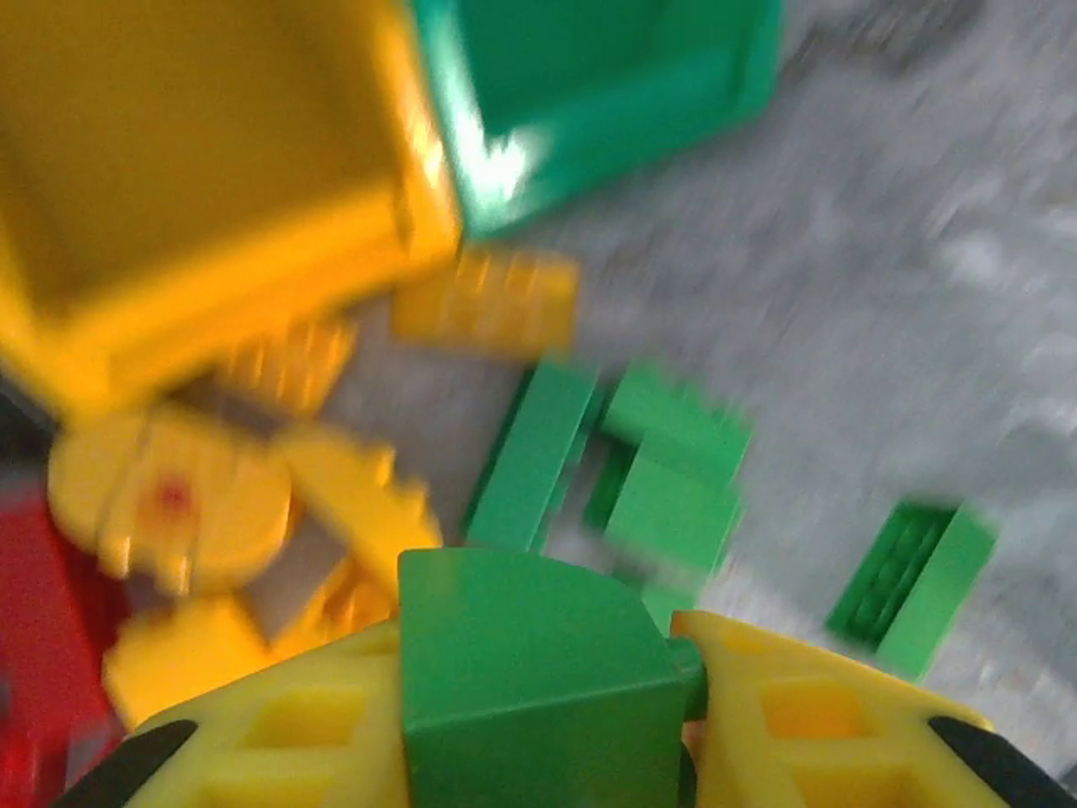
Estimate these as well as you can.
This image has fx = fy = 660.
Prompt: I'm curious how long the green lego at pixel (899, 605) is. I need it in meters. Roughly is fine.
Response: approximately 0.06 meters

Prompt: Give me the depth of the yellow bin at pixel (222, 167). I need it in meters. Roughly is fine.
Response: approximately 0.22 meters

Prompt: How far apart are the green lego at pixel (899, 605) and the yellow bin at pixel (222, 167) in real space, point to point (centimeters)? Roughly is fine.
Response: approximately 27 centimeters

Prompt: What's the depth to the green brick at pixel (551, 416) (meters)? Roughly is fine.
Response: approximately 0.20 meters

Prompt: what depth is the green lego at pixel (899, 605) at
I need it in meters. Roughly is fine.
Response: approximately 0.23 meters

